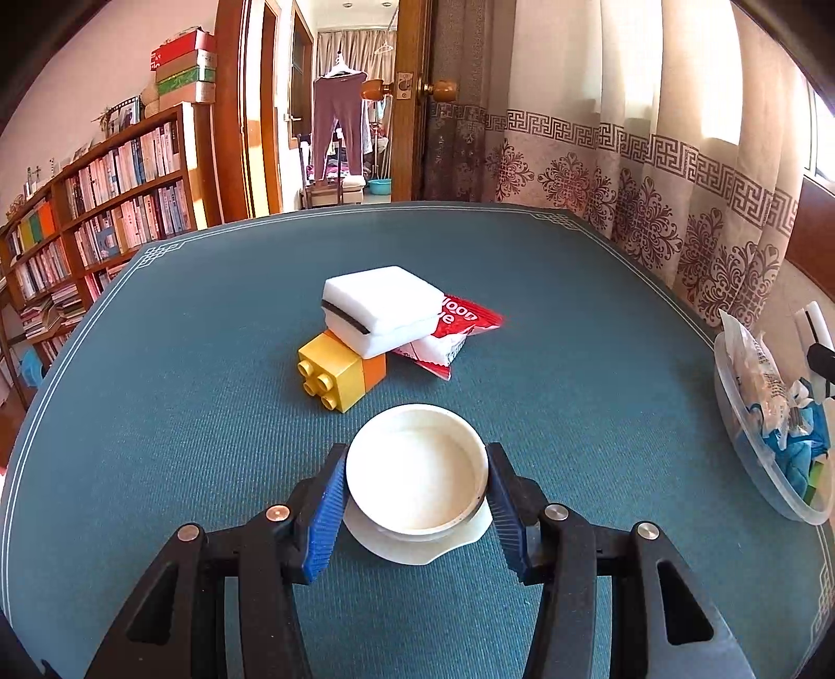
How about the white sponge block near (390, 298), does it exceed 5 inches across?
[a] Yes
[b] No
b
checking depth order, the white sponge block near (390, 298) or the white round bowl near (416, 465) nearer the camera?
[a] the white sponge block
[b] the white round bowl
b
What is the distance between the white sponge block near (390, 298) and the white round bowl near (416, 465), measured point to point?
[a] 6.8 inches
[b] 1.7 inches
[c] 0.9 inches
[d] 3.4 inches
d
